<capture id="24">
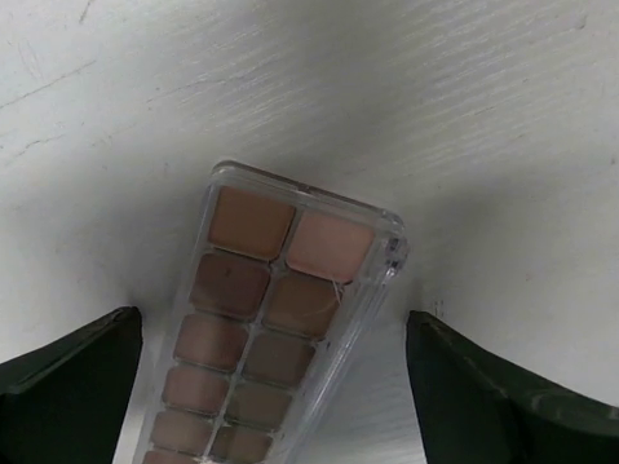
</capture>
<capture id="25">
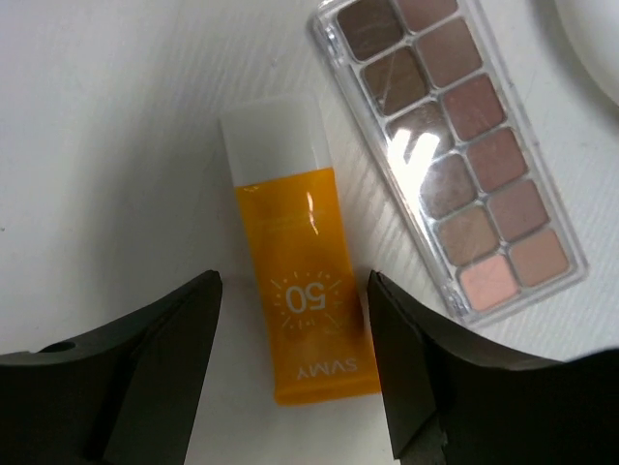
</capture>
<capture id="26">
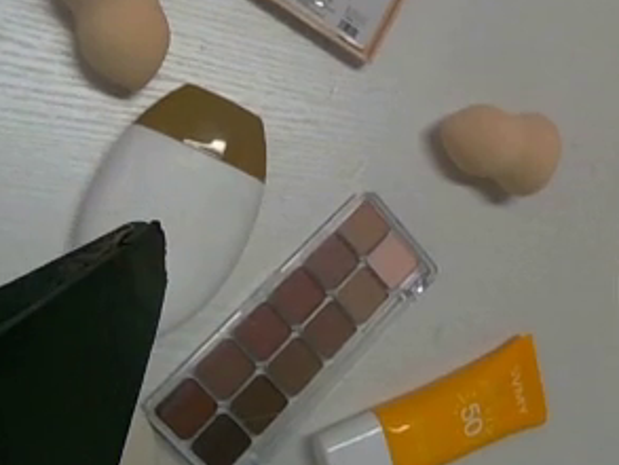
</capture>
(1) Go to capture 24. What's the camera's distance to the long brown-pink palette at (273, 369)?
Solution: The camera is 0.151 m from the long brown-pink palette at (273, 369).
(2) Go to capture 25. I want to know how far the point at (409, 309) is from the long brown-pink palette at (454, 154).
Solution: Estimated: 0.066 m.
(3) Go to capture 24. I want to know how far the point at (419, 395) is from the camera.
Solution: Its depth is about 0.134 m.
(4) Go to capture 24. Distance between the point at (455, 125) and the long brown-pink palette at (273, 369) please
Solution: Just about 0.086 m.
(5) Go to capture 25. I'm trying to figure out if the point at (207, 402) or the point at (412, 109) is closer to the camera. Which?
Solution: Closer: the point at (412, 109)
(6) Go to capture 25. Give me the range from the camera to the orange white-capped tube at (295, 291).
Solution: Roughly 0.132 m.
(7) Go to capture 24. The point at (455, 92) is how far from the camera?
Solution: The depth is 0.117 m.
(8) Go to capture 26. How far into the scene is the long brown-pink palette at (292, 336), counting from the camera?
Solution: Roughly 0.359 m from the viewpoint.
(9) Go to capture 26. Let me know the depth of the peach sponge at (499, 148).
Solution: I'd say 0.364 m.
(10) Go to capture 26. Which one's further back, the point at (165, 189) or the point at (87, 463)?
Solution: The point at (165, 189), it's more distant.
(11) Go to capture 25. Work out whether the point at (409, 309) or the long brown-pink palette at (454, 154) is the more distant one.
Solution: The long brown-pink palette at (454, 154) is the farther one.
